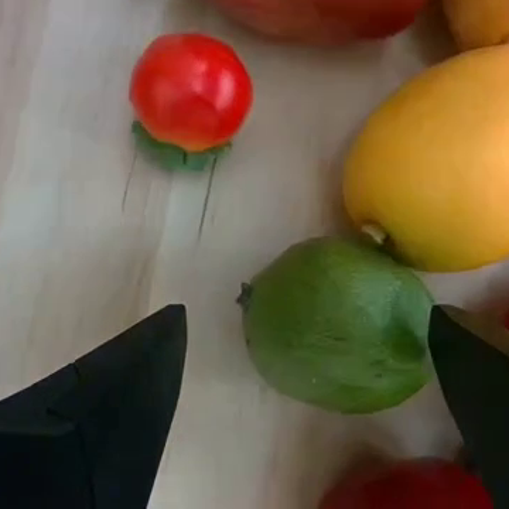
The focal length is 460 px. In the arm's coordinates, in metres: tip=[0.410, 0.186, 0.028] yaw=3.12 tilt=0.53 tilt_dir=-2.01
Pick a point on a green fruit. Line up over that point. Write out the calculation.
Green fruit: pixel (337, 304)
Spot straight below the gripper: (321, 328)
Gap right in the picture ≈ 0.003 m
Gap up in the picture ≈ 0.006 m
Picture right, in the arm's axes = (cos(yaw), sin(yaw)) = (cos(3.12), sin(3.12)) = (-1.000, 0.022)
Picture up, in the arm's axes = (-sin(yaw), cos(yaw)) = (-0.022, -1.000)
Move = gap right * picture right + gap up * picture up = 0.003 * (-1.000, 0.022) + 0.006 * (-0.022, -1.000) = (-0.003, -0.006) m
Target = tip + move = (0.410, 0.186) + (-0.003, -0.006) = (0.407, 0.180) m
Distance to move = sqrt((-0.003)^2 + (-0.006)^2) = 0.007 m
Lined up already (within 0.02 m)? 0.007 < 0.02, so yes
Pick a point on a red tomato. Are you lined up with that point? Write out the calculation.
Red tomato: pixel (191, 89)
Spot straight below the gripper: (321, 328)
Gap right in the picture ≈ -0.031 m
Gap up in the picture ≈ 0.058 m
Picture right, in the arm's axes = (cos(yaw), sin(yaw)) = (cos(3.12), sin(3.12)) = (-1.000, 0.022)
Picture up, in the arm's axes = (-sin(yaw), cos(yaw)) = (-0.022, -1.000)
Move = gap right * picture right + gap up * picture up = -0.031 * (-1.000, 0.022) + 0.058 * (-0.022, -1.000) = (0.030, -0.059) m
Target = tip + move = (0.410, 0.186) + (0.030, -0.059) = (0.440, 0.127) m
Distance to move = sqrt(0.030^2 + (-0.059)^2) = 0.066 m
Lined up (within 0.02 m)? 0.066 >= 0.02, so no
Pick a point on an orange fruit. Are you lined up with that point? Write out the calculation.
Orange fruit: pixel (471, 150)
Spot straight below the gripper: (321, 328)
Gap right in the picture ≈ 0.033 m
Gap up in the picture ≈ 0.042 m
Picture right, in the arm's axes = (cos(yaw), sin(yaw)) = (cos(3.12), sin(3.12)) = (-1.000, 0.022)
Picture up, in the arm's axes = (-sin(yaw), cos(yaw)) = (-0.022, -1.000)
Move = gap right * picture right + gap up * picture up = 0.033 * (-1.000, 0.022) + 0.042 * (-0.022, -1.000) = (-0.034, -0.041) m
Target = tip + move = (0.410, 0.186) + (-0.034, -0.041) = (0.376, 0.145) m
Distance to move = sqrt((-0.034)^2 + (-0.041)^2) = 0.053 m
Lined up (within 0.02 m)? 0.053 >= 0.02, so no
